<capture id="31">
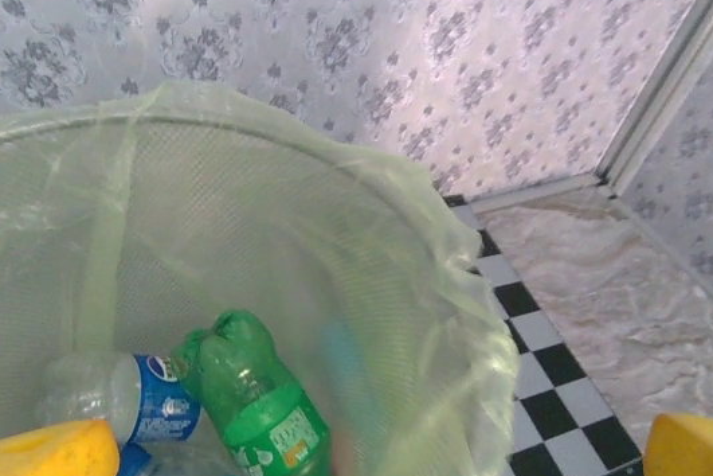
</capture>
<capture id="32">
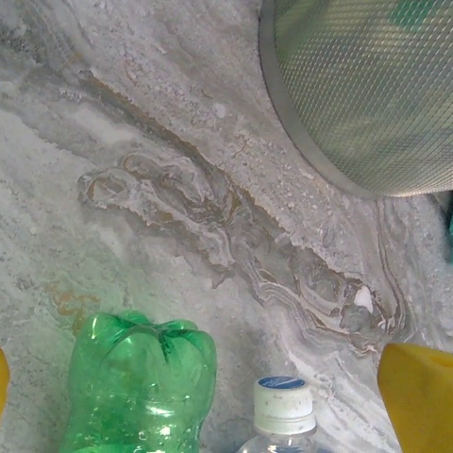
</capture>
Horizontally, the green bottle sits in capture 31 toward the left.
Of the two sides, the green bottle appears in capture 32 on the left.
